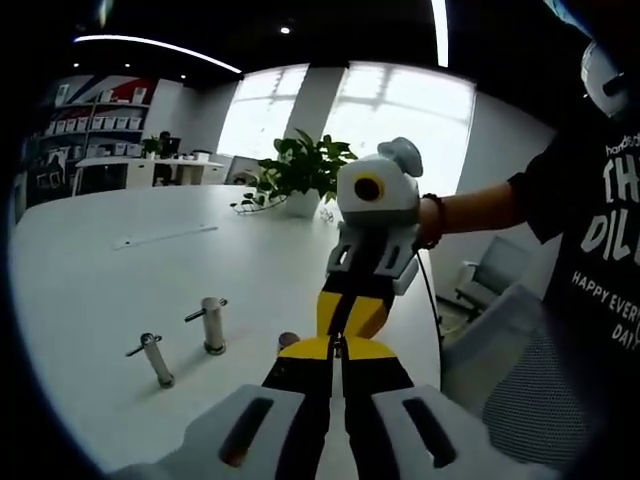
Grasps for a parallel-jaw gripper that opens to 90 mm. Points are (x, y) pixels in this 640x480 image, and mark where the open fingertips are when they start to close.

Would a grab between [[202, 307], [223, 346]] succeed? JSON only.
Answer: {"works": true}

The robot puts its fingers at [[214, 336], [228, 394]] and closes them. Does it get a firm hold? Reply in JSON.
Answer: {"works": false, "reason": "finger_hits_object"}

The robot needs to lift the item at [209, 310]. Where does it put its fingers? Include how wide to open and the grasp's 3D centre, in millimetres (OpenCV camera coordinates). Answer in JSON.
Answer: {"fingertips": [[194, 311], [232, 340]], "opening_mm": 58, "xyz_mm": [-124, 83, 180]}

